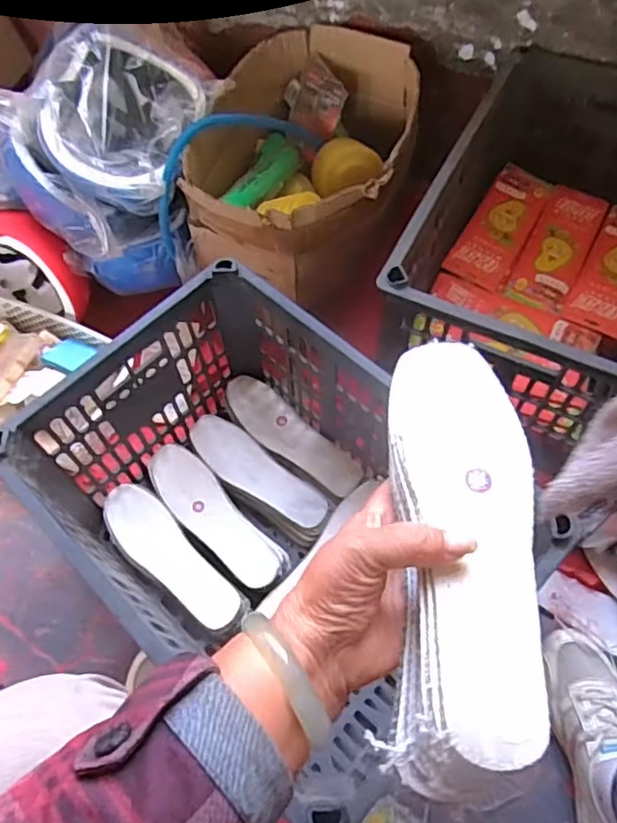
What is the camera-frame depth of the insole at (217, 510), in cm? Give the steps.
Edge pixels: (156, 453), (274, 583)
Real size across the line of sight ~ 22.8 cm
Apparent size = sqrt((274 - 156)**2 + (583 - 453)**2) = 176 px
Focal length ~ 620 px
Depth = focal length * real size / apparent size = 620 * 22.8 / 176 = 80.3 cm
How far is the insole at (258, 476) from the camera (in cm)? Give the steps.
Edge pixels: (194, 425), (322, 527)
Real size across the line of sight ~ 22.2 cm
Apparent size = sqrt((322 - 194)**2 + (527 - 425)**2) = 164 px
Depth = focal length * real size / apparent size = 620 * 22.2 / 164 = 83.9 cm
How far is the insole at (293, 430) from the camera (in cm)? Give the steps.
Edge pixels: (227, 384), (353, 490)
Real size across the line of sight ~ 22.6 cm
Apparent size = sqrt((353 - 227)**2 + (490 - 384)**2) = 165 px
Depth = focal length * real size / apparent size = 620 * 22.6 / 165 = 84.9 cm
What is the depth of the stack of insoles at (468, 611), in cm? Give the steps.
Edge pixels: (471, 345), (450, 804)
Real size across the line of sight ~ 25.4 cm
Apparent size = sqrt((471 - 450)**2 + (804 - 345)**2) = 459 px
Depth = focal length * real size / apparent size = 620 * 25.4 / 459 = 34.3 cm
